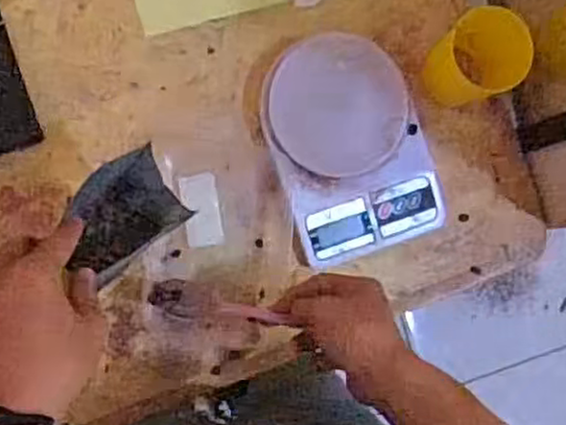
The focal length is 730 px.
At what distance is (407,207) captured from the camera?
67.4 cm

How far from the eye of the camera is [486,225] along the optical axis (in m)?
0.704

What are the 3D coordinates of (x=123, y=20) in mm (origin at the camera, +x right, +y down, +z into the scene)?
(-144, -173, 668)

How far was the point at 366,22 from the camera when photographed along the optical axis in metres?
0.703

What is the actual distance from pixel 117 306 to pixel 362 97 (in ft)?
0.943

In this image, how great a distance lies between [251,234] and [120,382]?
0.176 meters

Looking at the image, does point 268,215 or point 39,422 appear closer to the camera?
point 39,422

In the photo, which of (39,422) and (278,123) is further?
(278,123)

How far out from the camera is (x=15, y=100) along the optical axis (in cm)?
65.2

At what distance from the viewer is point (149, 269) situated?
2.100 feet

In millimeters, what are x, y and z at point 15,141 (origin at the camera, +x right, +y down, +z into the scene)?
(-238, -63, 652)

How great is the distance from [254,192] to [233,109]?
3.09 inches

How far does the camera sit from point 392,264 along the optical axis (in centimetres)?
68.9

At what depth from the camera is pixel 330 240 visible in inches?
26.05

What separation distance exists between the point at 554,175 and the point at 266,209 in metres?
0.266

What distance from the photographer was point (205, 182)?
658 millimetres

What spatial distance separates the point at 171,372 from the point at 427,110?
1.096 ft

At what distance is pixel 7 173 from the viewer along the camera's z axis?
648 mm

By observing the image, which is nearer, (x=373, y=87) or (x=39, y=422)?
(x=39, y=422)

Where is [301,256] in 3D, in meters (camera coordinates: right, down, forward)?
(0.017, 0.040, 0.660)

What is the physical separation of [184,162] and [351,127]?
0.503 feet
